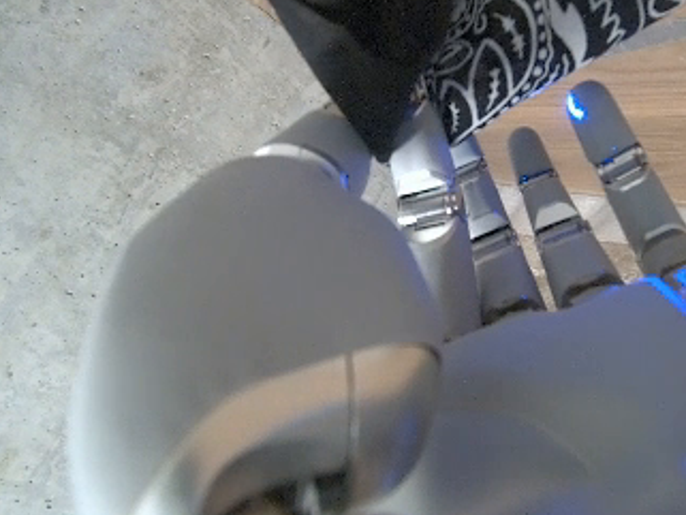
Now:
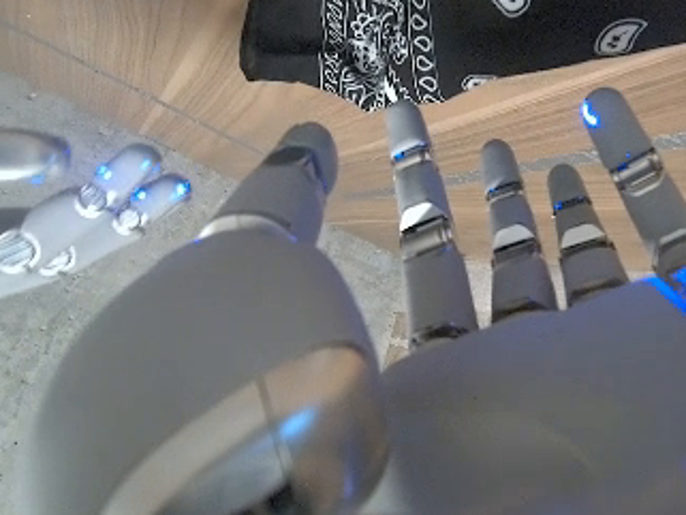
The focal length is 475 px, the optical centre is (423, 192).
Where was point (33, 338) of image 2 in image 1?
[141, 161]
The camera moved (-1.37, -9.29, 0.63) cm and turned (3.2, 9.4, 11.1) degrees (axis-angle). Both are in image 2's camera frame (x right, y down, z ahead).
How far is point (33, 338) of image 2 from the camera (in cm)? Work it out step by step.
Match in image 1: (141, 161)
Lens distortion: small, but non-square pixels can throw off triangulation
Depth ≈ 64.8 cm
